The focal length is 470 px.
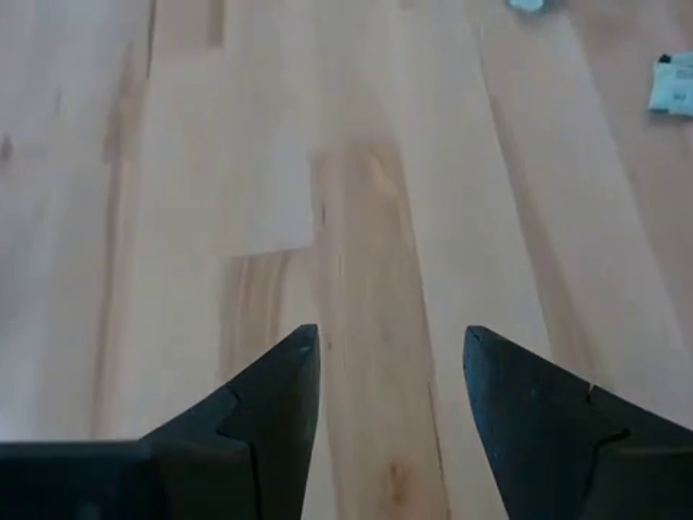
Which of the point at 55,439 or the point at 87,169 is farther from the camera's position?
the point at 87,169

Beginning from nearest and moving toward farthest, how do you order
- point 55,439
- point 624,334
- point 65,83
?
point 624,334 < point 55,439 < point 65,83

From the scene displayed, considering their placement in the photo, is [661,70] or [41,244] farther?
[41,244]

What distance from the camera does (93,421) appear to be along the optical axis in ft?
0.634

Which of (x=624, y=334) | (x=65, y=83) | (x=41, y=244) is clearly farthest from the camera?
(x=65, y=83)

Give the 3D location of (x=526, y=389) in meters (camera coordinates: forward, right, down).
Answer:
(0.076, 0.029, 0.021)

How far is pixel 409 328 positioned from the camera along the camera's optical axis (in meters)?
0.184

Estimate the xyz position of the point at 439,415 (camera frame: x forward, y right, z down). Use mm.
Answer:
(171, 34, 57)

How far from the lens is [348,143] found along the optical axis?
22.0cm

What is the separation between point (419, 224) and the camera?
0.199 meters

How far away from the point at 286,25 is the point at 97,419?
0.216 m

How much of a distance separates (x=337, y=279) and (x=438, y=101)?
97 millimetres

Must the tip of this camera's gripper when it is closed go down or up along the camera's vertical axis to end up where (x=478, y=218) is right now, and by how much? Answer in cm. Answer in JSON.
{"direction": "up", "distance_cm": 3.7}

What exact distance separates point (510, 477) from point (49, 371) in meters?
0.202

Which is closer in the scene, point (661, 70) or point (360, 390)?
point (360, 390)

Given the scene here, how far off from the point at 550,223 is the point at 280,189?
4.66 inches

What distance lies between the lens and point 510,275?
7.27 inches

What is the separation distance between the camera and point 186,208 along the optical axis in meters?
0.223

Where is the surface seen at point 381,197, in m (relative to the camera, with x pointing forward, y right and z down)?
(0.207, 0.016, -0.028)

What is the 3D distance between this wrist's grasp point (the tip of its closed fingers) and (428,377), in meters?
0.074

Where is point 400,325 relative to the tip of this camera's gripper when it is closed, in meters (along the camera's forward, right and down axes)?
(0.076, 0.010, 0.006)

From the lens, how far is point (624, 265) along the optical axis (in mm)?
178

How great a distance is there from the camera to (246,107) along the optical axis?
239mm

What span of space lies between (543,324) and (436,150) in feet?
0.288

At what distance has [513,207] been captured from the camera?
0.194 m

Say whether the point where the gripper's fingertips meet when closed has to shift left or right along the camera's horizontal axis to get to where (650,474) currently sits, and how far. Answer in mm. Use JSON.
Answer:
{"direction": "right", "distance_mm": 21}

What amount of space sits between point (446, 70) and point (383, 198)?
75 millimetres
